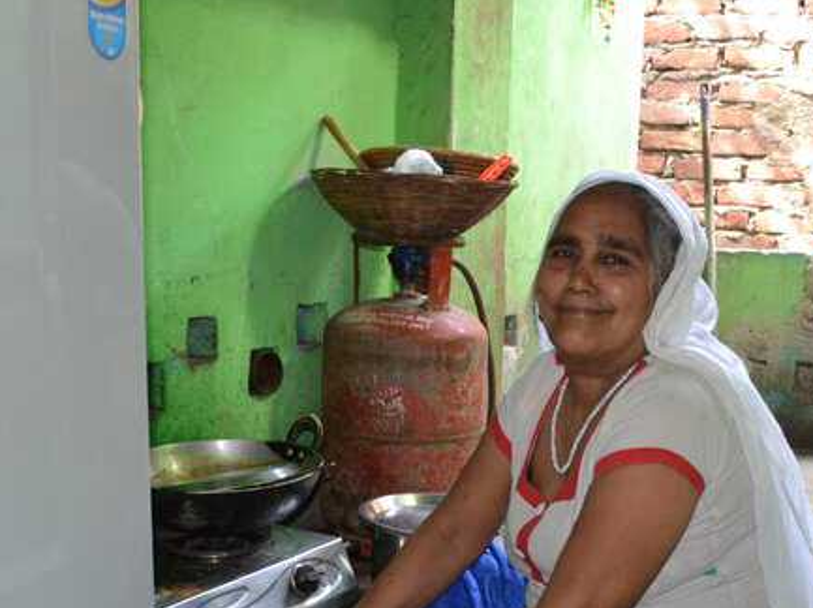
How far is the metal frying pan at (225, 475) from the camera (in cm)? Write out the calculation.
Opposite edges: (151, 500), (323, 465)
Physical span ≈ 37.3 cm
Apparent span = √((323 - 151)² + (500 - 465)²) = 176 px
Focal length ≈ 1240 px
Depth = focal length × physical span / apparent span = 1240 × 37.3 / 176 = 262.8 cm
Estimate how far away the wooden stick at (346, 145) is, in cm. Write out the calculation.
Opposite edges: (322, 115), (365, 167)
Physical span ≈ 19.1 cm
Apparent span = √((365 - 322)² + (167 - 115)²) = 67 px
Depth = focal length × physical span / apparent span = 1240 × 19.1 / 67 = 353.5 cm
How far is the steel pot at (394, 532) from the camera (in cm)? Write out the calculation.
Opposite edges: (440, 494), (372, 575)
Physical span ≈ 25.9 cm
Apparent span = √((440 - 372)² + (575 - 494)²) = 106 px
Depth = focal length × physical span / apparent span = 1240 × 25.9 / 106 = 303.0 cm
